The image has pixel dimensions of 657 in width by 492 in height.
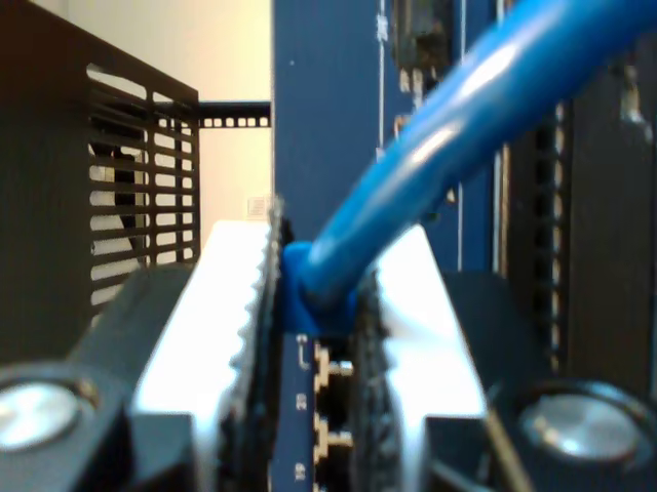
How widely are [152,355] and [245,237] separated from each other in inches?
1.34

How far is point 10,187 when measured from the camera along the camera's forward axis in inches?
13.19

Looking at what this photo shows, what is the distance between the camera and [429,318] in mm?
83

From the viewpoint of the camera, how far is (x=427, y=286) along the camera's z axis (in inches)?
3.56

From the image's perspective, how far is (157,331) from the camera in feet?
0.259

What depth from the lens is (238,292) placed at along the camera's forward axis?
0.088 meters

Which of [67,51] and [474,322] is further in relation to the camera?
[67,51]

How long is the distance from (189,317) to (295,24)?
0.317 ft

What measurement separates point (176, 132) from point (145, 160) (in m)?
0.088

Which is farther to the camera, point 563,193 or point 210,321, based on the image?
point 563,193

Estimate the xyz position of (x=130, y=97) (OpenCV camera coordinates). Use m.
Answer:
(-0.157, -0.112, 0.482)

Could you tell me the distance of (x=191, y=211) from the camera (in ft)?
2.106

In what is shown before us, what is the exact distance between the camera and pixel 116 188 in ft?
1.472

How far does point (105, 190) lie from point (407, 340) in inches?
15.57

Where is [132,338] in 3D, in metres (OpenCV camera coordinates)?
(-0.025, 0.012, 0.077)

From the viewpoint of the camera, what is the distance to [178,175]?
1.954 feet

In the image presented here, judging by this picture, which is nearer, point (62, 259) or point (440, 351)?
point (440, 351)
